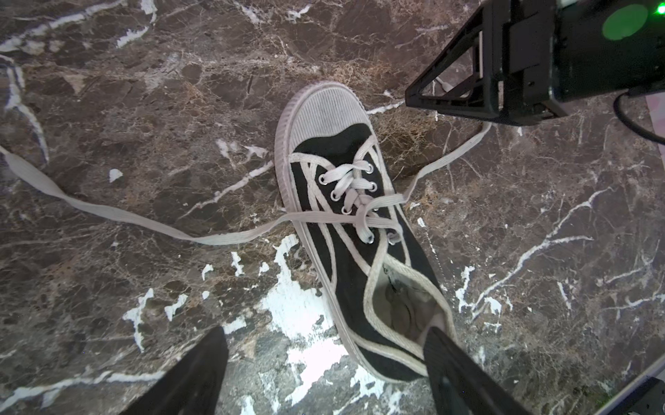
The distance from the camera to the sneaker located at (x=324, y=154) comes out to 196 mm.
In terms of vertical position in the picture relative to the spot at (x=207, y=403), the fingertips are further up.
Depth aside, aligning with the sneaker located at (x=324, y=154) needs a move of 4 mm to the right and 36 mm up.
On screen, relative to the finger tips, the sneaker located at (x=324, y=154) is higher.
